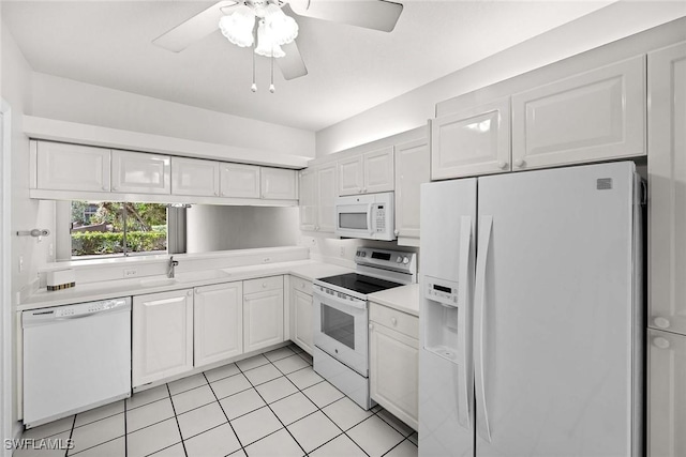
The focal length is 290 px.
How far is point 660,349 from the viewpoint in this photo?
3.55 feet

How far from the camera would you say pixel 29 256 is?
216 cm

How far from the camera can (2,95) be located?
1758mm

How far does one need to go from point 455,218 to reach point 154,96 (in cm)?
304

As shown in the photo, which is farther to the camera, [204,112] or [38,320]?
[204,112]

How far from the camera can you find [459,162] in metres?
1.65

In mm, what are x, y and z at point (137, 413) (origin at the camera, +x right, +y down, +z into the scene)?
(-1583, 1430, 2246)

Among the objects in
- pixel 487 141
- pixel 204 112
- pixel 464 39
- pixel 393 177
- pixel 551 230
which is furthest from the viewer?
pixel 204 112

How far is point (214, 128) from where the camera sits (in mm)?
3256

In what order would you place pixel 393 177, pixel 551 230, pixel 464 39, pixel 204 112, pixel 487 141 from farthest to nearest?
pixel 204 112
pixel 393 177
pixel 464 39
pixel 487 141
pixel 551 230

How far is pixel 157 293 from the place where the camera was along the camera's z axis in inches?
98.0

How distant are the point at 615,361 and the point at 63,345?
3.18m

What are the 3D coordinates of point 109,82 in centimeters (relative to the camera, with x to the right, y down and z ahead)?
(-203, -127, 254)

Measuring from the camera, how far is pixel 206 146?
9.37ft

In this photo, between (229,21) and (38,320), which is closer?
(229,21)

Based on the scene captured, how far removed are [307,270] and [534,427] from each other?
2445mm

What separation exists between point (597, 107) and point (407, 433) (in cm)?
219

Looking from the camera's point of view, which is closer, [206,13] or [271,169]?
[206,13]

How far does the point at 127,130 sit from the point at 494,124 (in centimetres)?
311

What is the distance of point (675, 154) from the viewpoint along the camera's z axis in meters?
1.04

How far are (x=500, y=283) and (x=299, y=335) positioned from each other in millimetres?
2342

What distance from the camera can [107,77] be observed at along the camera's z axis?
2443mm

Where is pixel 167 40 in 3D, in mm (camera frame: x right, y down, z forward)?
(-885, -953, 1472)
